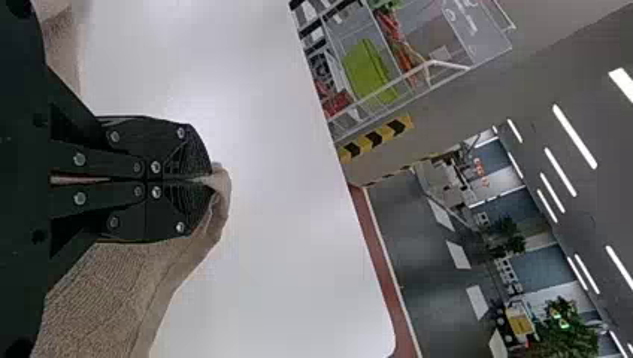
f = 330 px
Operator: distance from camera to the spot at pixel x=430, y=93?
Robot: About 2.3 m.
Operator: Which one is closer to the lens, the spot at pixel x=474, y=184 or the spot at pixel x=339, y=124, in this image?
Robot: The spot at pixel x=339, y=124.
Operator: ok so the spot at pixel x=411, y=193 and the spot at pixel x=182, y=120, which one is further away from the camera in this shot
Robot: The spot at pixel x=411, y=193.
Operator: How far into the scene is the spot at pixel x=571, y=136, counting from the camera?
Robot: About 5.4 m.
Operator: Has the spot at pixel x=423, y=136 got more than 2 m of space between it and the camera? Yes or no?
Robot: Yes.
